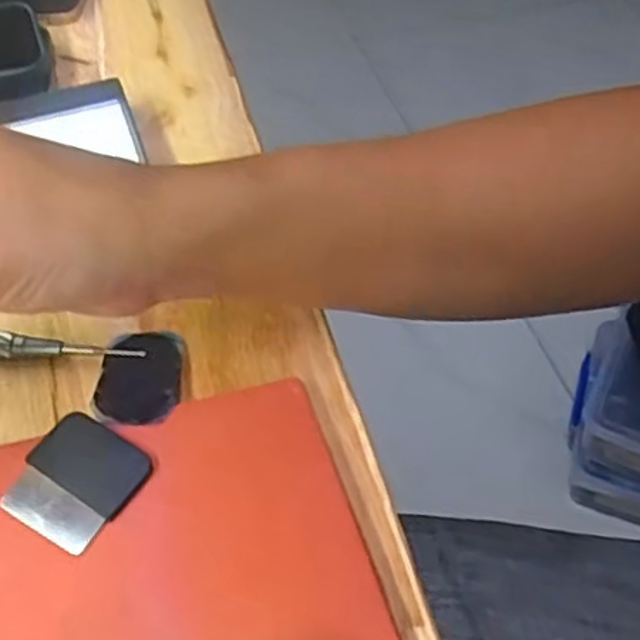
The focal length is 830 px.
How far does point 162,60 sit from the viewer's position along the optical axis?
458 millimetres

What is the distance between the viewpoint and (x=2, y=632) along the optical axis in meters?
0.25

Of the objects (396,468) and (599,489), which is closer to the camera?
(599,489)

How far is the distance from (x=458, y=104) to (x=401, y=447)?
3.417ft

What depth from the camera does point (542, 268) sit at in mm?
333

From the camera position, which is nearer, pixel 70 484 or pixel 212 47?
pixel 70 484

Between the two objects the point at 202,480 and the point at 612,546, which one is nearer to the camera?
the point at 202,480

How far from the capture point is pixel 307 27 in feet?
5.74

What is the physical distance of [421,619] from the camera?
26.7 centimetres

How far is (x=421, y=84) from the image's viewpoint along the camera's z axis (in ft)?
6.10

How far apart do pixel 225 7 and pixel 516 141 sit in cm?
155.1

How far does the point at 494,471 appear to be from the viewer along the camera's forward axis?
1129 millimetres

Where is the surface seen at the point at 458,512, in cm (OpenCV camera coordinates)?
(17.6, 24.9, 113.7)

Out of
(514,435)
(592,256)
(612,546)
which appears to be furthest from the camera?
(514,435)

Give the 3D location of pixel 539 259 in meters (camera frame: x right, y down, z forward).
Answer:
(0.083, -0.024, 0.331)

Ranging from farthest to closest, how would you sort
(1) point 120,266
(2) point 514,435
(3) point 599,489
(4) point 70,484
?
(2) point 514,435 → (3) point 599,489 → (4) point 70,484 → (1) point 120,266

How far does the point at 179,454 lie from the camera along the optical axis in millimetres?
290

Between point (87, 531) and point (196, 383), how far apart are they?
7.1 cm

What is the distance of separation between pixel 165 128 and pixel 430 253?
0.588 ft

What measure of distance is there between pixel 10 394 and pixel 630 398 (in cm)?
82.0

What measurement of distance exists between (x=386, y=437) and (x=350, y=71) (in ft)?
3.12

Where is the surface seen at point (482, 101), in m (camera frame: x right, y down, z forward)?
(0.369, -0.503, 1.945)

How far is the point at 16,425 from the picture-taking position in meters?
0.30
